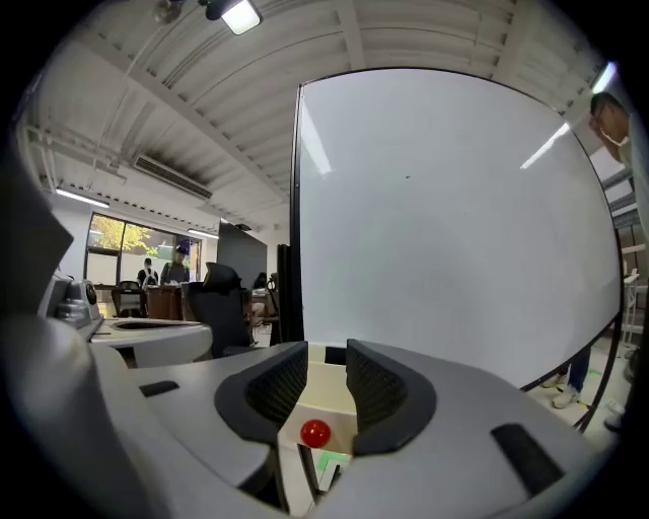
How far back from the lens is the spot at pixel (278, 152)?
approximately 6.6 ft
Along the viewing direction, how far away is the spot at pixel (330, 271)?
approximately 0.8 ft
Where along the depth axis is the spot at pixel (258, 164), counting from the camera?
approximately 7.1 ft
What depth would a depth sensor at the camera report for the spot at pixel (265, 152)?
approximately 6.4 ft
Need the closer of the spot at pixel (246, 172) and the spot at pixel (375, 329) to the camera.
the spot at pixel (375, 329)
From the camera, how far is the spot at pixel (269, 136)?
approximately 5.6 ft
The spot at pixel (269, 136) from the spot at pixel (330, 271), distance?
approximately 7.8 ft
